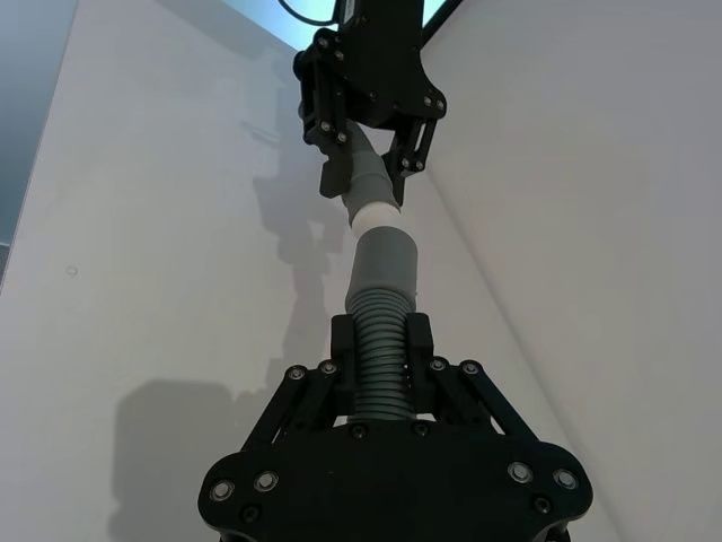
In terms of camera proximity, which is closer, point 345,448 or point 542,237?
point 345,448

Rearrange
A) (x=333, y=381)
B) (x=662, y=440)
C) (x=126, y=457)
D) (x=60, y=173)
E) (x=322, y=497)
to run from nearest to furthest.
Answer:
(x=322, y=497), (x=333, y=381), (x=126, y=457), (x=60, y=173), (x=662, y=440)

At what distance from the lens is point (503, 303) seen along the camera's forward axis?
61.3cm

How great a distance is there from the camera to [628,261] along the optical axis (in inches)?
19.54

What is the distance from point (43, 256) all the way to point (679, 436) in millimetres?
557

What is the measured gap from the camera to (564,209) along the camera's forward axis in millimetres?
565

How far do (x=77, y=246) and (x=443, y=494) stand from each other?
244mm

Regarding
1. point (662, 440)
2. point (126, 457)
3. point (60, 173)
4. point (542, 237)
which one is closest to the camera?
point (126, 457)

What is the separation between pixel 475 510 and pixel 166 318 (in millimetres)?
212

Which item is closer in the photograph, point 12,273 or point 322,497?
point 322,497

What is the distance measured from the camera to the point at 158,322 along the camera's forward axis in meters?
0.251

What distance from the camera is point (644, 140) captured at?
0.496 metres

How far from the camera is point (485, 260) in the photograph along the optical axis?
65.0 cm

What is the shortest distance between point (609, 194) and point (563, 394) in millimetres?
245

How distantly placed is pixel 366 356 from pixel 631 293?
0.445 m

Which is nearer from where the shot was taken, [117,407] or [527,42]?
[117,407]

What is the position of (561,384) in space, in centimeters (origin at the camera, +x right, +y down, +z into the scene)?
(24.1, 13.8, 53.7)

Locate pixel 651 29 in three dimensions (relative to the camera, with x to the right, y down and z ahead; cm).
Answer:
(33.3, -27.8, 50.7)

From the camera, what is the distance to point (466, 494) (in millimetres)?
103

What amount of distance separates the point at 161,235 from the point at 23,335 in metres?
0.103

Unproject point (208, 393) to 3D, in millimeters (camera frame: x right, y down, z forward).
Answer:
(-86, 68, 244)

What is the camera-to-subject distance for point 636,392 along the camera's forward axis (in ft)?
1.556

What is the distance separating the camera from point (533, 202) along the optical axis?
0.602 m
